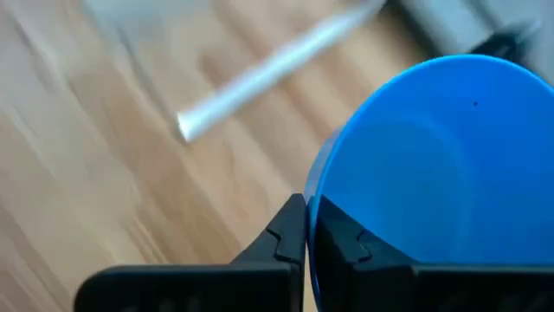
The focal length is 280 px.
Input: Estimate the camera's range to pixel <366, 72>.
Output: about 25.9 centimeters
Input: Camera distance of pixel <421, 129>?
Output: about 13.0 centimeters
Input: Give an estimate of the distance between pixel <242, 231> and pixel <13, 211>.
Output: about 15.9 centimeters
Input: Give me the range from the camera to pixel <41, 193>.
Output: about 19.8 centimeters
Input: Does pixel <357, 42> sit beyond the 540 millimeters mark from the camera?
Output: nope
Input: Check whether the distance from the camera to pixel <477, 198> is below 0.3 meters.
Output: yep
